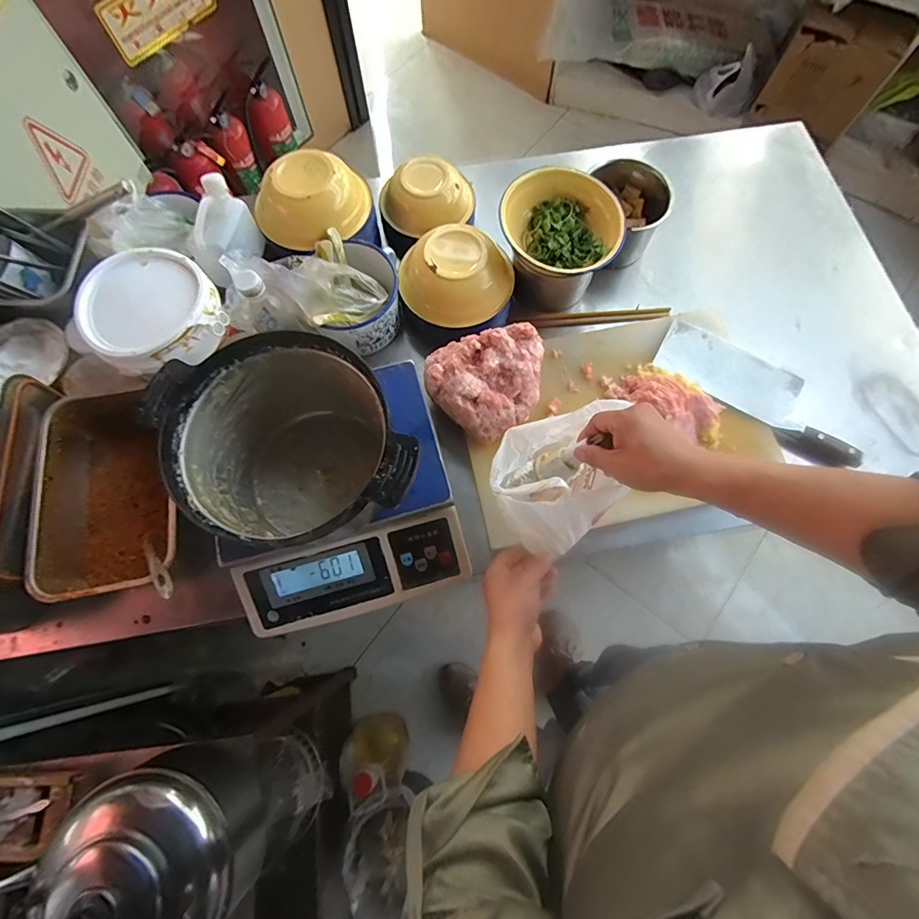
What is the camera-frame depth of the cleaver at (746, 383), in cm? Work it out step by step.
Edges: (667, 333), (863, 458)
Actual size parallel to the image plane ≈ 37.5 cm
Apparent size = sqrt((863 - 667)^2 + (458 - 333)^2) = 232 px
Focal length ≈ 440 px
Depth = focal length * actual size / apparent size = 440 * 37.5 / 232 = 71.1 cm
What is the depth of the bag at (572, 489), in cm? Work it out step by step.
Edges: (559, 415), (559, 557)
Actual size parallel to the image plane ≈ 17.3 cm
Apparent size = 557 - 415 = 142 px
Depth = focal length * actual size / apparent size = 440 * 17.3 / 142 = 53.6 cm
